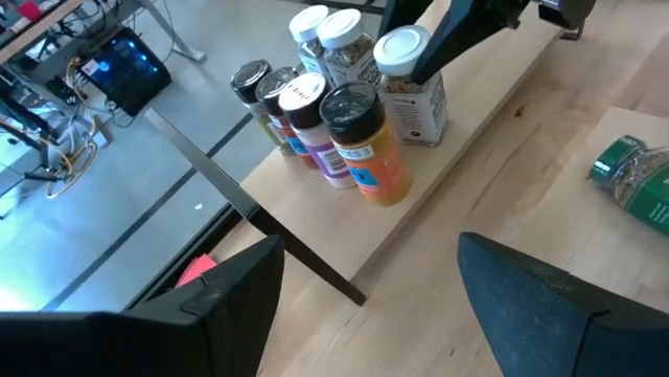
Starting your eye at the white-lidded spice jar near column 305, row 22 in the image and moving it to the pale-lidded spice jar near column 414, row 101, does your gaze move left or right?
Right
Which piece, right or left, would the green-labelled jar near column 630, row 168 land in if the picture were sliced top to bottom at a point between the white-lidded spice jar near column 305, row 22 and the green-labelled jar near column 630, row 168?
Right
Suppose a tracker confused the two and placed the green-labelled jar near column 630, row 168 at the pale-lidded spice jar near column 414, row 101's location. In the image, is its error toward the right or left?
Left
